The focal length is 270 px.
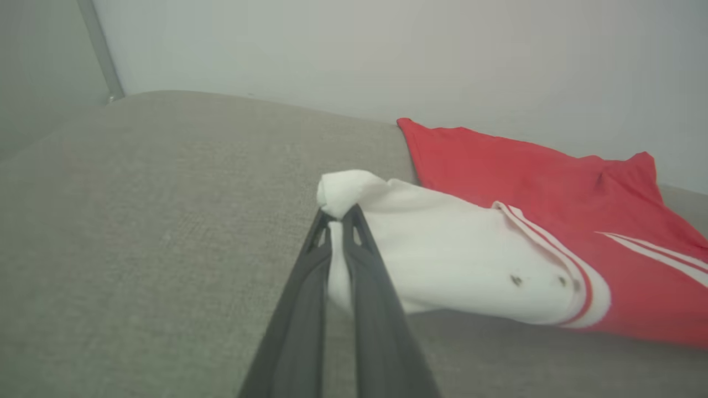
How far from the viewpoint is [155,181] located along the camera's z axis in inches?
8.56

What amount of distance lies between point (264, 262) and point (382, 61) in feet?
1.418

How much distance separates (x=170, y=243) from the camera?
17.6 cm

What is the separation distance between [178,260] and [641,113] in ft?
2.546

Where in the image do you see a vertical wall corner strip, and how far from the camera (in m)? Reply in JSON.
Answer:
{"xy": [99, 50], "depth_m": 0.488}

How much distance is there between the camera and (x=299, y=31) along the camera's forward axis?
467mm

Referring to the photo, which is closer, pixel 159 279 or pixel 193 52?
pixel 159 279

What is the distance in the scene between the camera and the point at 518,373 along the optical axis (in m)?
0.146

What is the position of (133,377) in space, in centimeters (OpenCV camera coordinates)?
(-10.2, 8.7, 12.0)

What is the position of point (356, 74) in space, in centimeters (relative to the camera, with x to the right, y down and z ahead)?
(0.8, -21.6, 50.4)

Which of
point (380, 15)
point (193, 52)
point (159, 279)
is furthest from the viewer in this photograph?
point (193, 52)

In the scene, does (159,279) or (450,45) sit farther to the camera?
(450,45)

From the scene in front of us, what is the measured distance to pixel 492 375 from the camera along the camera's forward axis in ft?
0.471

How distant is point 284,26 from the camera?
0.464 meters

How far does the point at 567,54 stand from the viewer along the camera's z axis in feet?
1.477

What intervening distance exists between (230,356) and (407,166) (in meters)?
0.224

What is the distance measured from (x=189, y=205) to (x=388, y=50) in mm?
418

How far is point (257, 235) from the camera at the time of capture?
0.619ft
